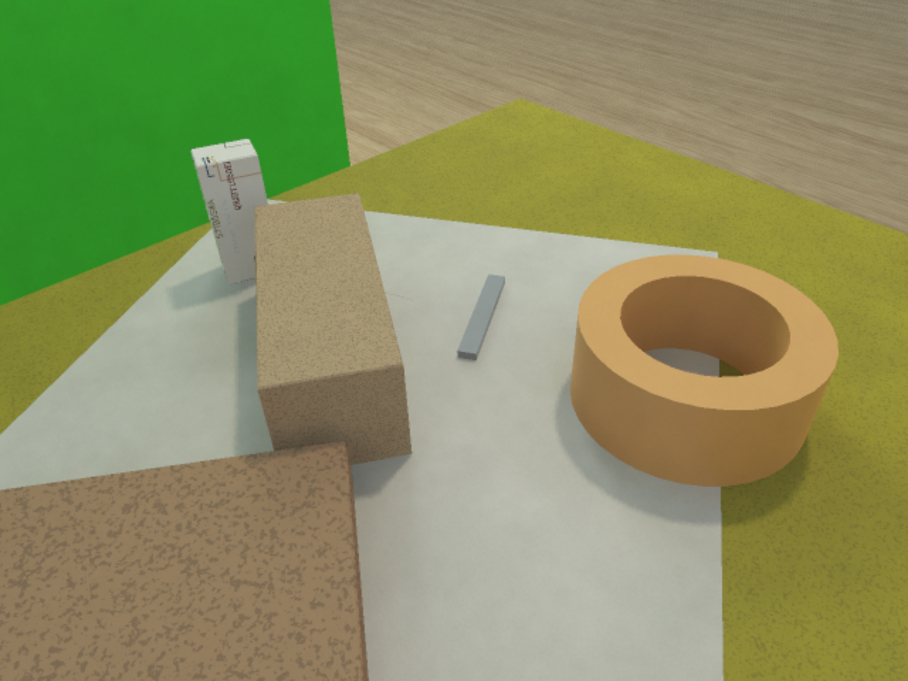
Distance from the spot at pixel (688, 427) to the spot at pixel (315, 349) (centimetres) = 16.2
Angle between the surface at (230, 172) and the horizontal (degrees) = 90
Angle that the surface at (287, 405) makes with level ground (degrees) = 90
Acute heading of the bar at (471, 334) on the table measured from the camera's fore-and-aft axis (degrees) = 16
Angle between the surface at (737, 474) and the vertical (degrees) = 0
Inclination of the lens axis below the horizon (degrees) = 39
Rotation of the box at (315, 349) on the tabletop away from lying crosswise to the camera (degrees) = 77
